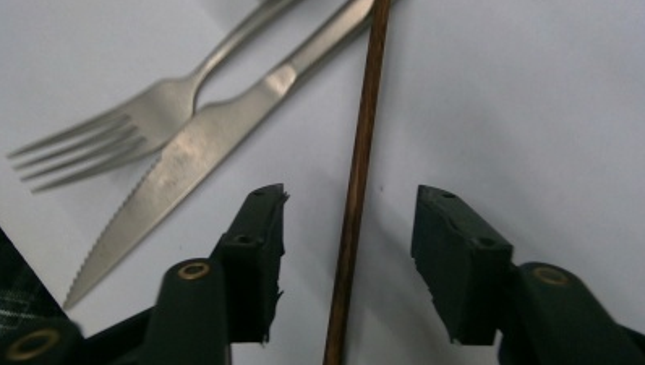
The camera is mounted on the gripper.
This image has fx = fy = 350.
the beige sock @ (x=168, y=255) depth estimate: Can't see any beige sock.
range to the spot at (x=522, y=242): 11.9 cm.
dist the chopstick @ (x=358, y=192) to the spot at (x=136, y=286): 9.1 cm.
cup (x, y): Not in this picture.
